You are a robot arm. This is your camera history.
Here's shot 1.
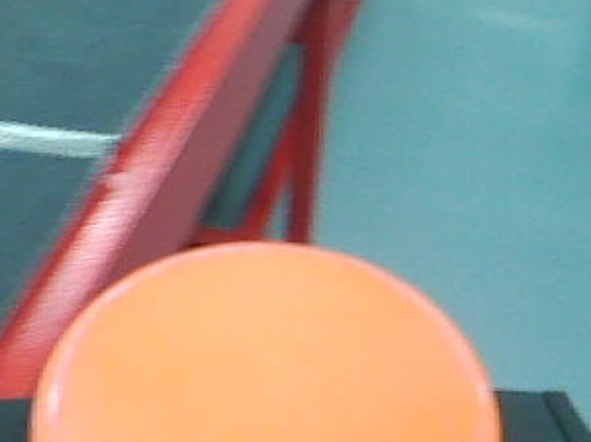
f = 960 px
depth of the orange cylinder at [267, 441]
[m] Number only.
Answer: 0.094
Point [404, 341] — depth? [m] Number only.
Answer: 0.106
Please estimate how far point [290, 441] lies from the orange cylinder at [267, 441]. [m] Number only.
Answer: 0.002
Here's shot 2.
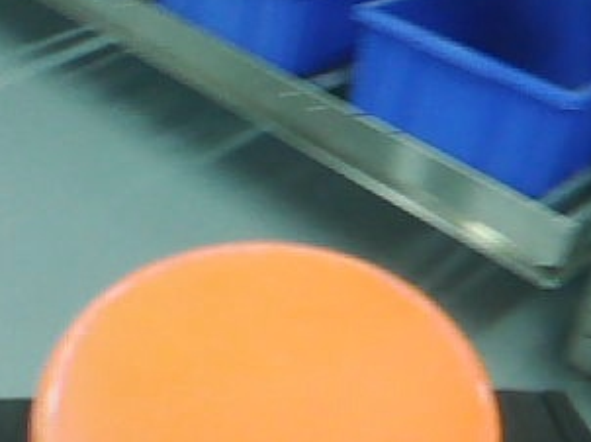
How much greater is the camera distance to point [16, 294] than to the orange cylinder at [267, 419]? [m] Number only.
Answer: 1.453
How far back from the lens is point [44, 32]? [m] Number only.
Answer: 2.231
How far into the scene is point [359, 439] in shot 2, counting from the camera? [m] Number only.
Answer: 0.104
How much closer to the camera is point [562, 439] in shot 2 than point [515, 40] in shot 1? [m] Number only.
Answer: 2.100
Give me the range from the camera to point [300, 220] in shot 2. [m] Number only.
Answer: 1.750
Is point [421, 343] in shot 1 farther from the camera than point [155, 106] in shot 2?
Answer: no
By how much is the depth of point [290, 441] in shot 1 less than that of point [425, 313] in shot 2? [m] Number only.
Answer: 0.022
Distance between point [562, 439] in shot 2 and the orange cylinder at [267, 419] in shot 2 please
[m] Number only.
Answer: 0.036
